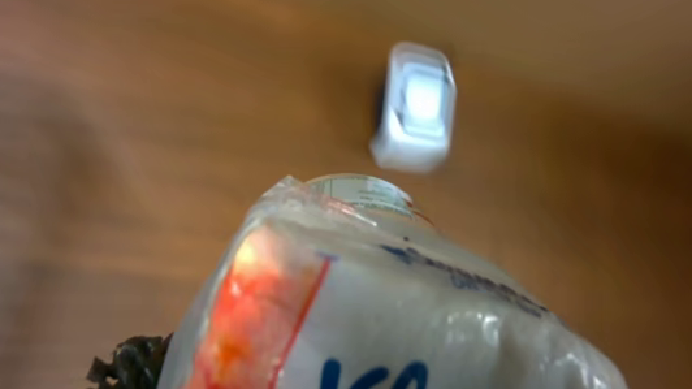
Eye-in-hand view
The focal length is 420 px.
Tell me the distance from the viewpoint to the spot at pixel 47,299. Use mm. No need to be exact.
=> 395 mm
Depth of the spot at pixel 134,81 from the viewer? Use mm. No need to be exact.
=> 481 mm
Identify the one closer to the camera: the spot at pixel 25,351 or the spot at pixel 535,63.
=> the spot at pixel 25,351
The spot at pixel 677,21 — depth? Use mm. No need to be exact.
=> 545 mm
